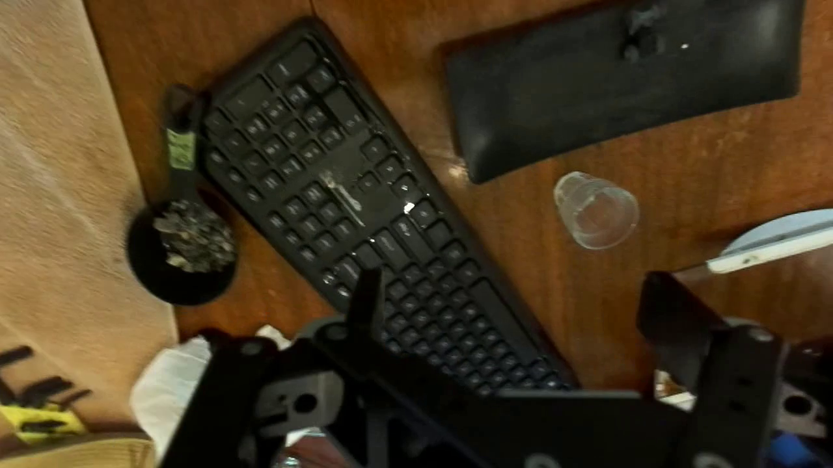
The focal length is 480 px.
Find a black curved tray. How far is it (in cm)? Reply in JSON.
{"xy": [553, 97], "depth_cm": 35.1}
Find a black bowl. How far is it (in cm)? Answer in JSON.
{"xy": [146, 260], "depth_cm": 37.4}
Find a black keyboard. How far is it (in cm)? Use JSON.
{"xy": [391, 260], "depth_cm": 40.4}
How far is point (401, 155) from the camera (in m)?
0.37
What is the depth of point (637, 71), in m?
0.35
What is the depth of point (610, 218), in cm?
41.1
